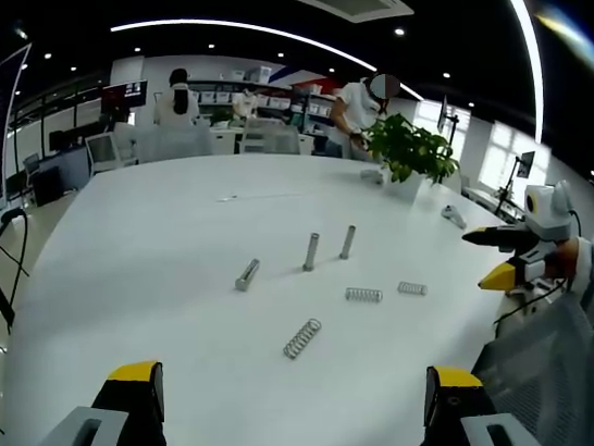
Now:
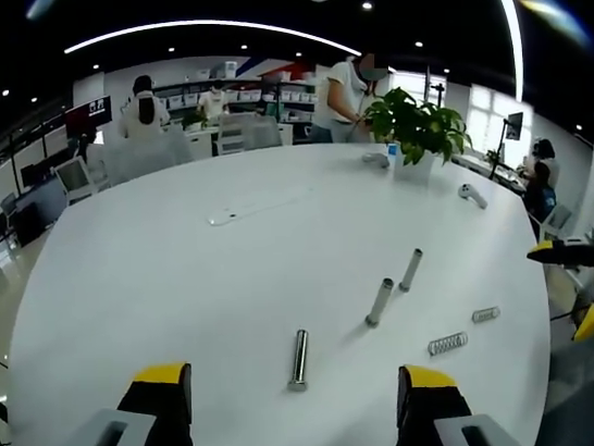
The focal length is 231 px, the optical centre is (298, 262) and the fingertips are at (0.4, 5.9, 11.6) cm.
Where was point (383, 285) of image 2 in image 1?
[312, 237]
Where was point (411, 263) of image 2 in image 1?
[347, 237]
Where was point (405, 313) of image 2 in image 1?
[337, 271]
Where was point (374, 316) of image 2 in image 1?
[309, 262]
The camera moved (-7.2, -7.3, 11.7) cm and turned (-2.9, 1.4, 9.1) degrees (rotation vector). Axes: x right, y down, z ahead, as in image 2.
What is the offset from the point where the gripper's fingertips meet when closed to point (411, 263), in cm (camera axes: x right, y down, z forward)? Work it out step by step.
Same point in image 1: (347, 237)
Lens distortion: too large to triangulate
Estimated depth ~ 25.0 cm
Right of the camera ~ 13.4 cm
Down from the camera ~ 0.1 cm
From the fingertips = (right, down, depth) - fingertips = (13.4, 0.1, 25.0) - (0.4, 5.9, 11.6) = (13.0, -5.8, 13.4) cm
Between the fingers? no
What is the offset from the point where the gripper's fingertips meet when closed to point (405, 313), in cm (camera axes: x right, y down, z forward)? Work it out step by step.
Same point in image 1: (337, 271)
Lens distortion: too large to triangulate
Estimated depth ~ 24.2 cm
Right of the camera ~ 12.3 cm
Down from the camera ~ 5.9 cm
From the fingertips = (right, down, depth) - fingertips = (12.3, 5.9, 24.2) - (0.4, 5.9, 11.6) = (11.9, 0.0, 12.6) cm
Between the fingers? no
